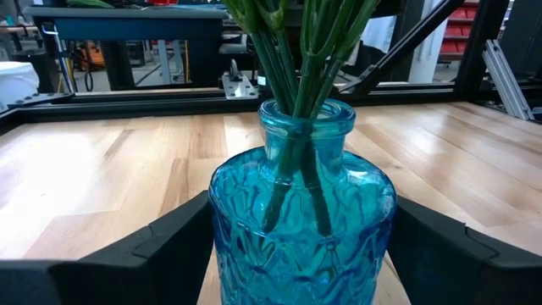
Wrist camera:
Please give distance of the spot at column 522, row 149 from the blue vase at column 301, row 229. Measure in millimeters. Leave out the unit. 372
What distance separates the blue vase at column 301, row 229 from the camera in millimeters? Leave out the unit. 75
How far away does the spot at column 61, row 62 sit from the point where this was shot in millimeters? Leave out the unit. 733
